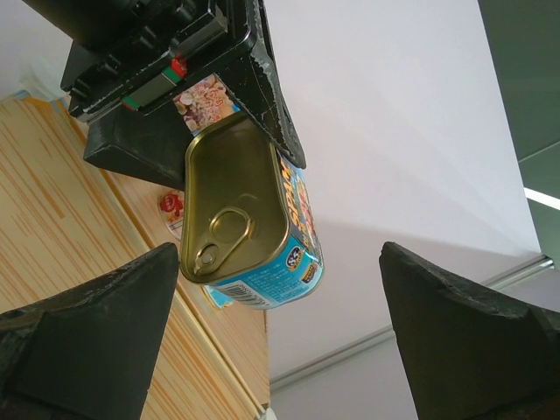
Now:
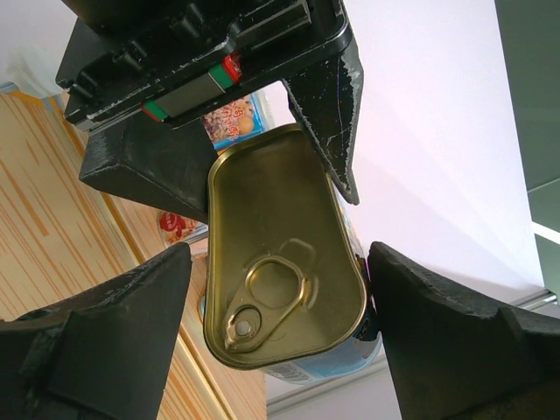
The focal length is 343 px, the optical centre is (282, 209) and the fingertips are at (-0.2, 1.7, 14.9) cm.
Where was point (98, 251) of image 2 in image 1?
[107, 230]
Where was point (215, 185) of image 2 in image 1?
[191, 161]
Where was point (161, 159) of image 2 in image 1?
[144, 141]
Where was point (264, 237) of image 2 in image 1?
[225, 195]
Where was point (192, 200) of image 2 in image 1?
[171, 172]
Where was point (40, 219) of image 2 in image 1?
[56, 203]
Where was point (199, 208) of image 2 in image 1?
[177, 179]
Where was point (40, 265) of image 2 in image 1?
[60, 243]
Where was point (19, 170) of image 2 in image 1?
[35, 162]
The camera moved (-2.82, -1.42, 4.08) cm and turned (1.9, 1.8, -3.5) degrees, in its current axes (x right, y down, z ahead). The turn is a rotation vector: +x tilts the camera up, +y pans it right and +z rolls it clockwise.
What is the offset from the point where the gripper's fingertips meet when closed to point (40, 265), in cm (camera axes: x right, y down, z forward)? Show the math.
In image 1: (60, 243)
Lens distortion: small
With the camera's turn undone = (60, 243) rotated by (-1.9, -1.8, 3.5) degrees = (42, 241)
Parallax in y = 241 − 265 = -24 px
Pixels from centre = 241 − 209 = 32 px
Depth = (focal length × move down − pixels from centre × move ahead) ÷ parallax = (343 × (-1.42) − 32 × 4.08) ÷ (-24) = (-487.06 − 130.56) ÷ (-24) = -617.62 ÷ (-24) = 25.7 cm
Right of the camera ≈ -18.4 cm
Down from the camera ≈ 4.3 cm
Offset = (right, down, depth) − fingertips = (-18.4, 4.3, 25.7) − (-0.2, 1.7, 14.9) = (-18.2, 2.6, 10.8) cm
Between the fingers? no
